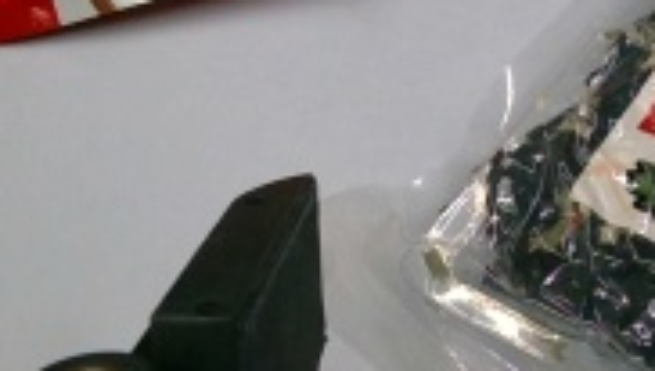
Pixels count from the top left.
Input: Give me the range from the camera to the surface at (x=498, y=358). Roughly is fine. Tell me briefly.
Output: Measured from the camera, the surface at (x=498, y=358) is 21 cm away.
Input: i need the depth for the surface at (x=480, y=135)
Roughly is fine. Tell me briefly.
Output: From the viewpoint of this photo, the surface at (x=480, y=135) is 25 cm away.
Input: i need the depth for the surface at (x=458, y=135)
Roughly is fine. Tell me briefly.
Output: Measured from the camera, the surface at (x=458, y=135) is 26 cm away.
